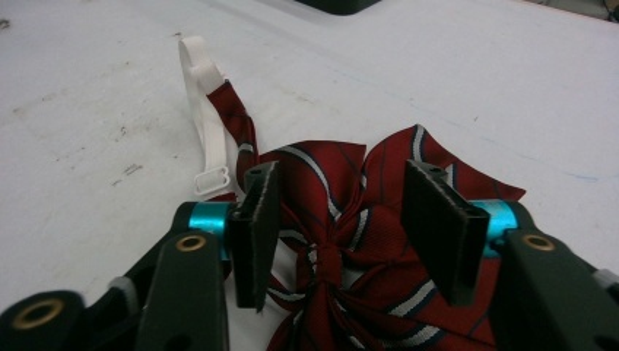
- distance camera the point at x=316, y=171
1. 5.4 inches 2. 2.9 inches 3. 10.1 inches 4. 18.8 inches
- 1
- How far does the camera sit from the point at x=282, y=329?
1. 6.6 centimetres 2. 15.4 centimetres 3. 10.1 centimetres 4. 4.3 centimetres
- 3
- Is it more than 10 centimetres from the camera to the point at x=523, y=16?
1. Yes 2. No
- 1
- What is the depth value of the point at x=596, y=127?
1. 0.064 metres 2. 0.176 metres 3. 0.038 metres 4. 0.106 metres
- 2
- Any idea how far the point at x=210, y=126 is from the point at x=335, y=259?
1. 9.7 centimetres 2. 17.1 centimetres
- 1
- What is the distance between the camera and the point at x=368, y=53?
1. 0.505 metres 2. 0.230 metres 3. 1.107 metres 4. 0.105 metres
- 2
